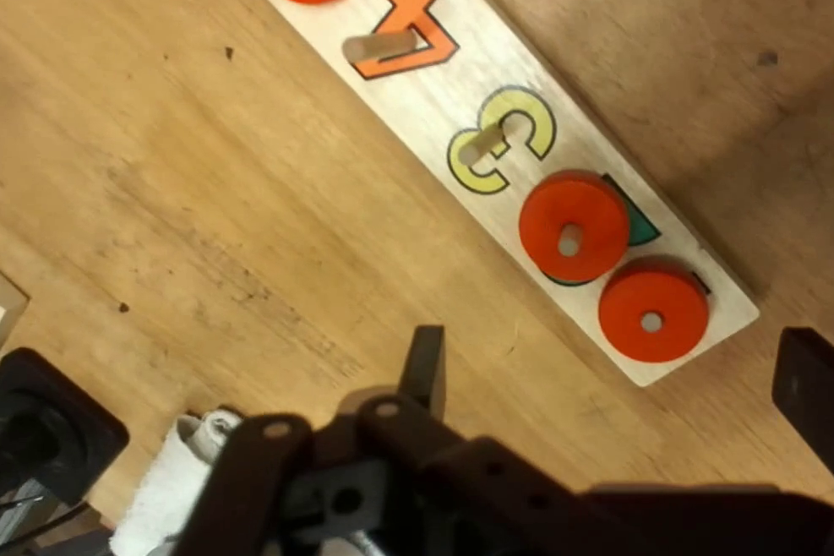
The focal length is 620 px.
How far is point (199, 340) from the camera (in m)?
0.29
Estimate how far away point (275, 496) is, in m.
0.09
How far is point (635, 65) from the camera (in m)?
0.20
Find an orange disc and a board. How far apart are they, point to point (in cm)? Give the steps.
Orange disc: at (574, 214), depth ≈ 20.1 cm
Board: at (469, 83), depth ≈ 21.1 cm
Offset across the image ≈ 5.7 cm
Depth offset = 21.1 − 20.1 = 1.0 cm
Distance = √(offset across the image² + depth offset²) = √(5.7² + 1.0²) = 5.8 cm
